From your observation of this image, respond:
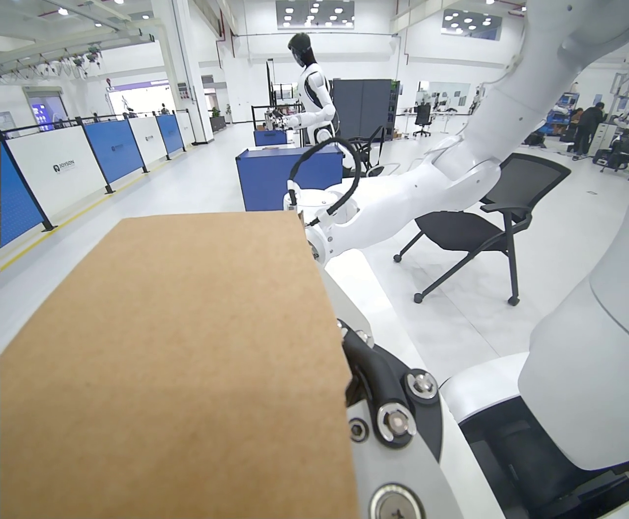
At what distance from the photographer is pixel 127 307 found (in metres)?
0.067

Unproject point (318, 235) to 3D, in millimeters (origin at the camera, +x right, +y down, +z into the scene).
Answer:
(14, -35, 270)

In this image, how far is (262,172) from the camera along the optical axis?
1374 mm

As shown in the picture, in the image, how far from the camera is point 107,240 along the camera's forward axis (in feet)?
0.292

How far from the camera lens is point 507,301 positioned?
1431 mm

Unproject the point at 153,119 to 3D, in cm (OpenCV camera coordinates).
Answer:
(-318.6, -305.9, 468.3)

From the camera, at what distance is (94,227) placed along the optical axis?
260.5cm

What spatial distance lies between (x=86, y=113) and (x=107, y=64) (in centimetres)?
125.2

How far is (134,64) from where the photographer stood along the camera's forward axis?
5.075 m

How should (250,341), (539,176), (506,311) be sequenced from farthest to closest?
(506,311), (539,176), (250,341)

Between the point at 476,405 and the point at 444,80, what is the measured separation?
27.366 ft

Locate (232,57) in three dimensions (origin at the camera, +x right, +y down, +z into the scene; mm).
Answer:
(-2053, -5816, 6249)

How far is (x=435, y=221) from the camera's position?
1418 mm

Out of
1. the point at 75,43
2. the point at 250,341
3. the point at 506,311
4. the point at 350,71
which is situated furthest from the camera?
the point at 350,71

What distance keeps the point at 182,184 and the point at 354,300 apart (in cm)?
415.3

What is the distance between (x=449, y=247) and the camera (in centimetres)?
126.6

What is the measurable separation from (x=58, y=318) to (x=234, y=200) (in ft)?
10.668

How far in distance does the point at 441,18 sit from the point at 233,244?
8.990 meters

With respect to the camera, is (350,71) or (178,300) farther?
(350,71)

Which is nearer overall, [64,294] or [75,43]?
[64,294]

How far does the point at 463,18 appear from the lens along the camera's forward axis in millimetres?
5325

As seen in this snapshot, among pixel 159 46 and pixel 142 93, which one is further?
pixel 142 93

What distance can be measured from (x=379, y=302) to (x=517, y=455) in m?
0.633
